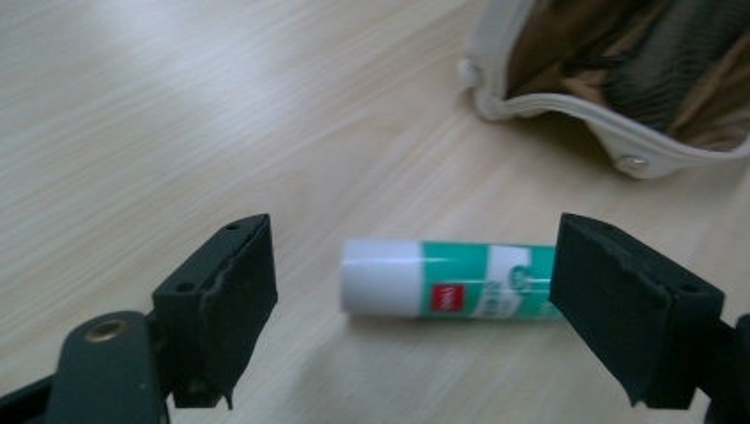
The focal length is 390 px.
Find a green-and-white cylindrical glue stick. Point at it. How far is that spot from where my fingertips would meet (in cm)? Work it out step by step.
Where the fingertips would meet: at (407, 237), depth ≈ 11.4 cm
Green-and-white cylindrical glue stick: at (407, 278), depth ≈ 12.8 cm
Forward = object depth - fingertip depth = 12.8 - 11.4 = 1.4 cm
Right of the fingertips ≈ 0.1 cm
Down from the fingertips ≈ 1.4 cm
Total distance = √(forward² + right² + down²) = √(1.4² + 0.1² + 1.4²) = 2.0 cm
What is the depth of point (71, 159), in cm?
18.4
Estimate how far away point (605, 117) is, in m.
0.143
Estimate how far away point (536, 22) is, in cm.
14.4
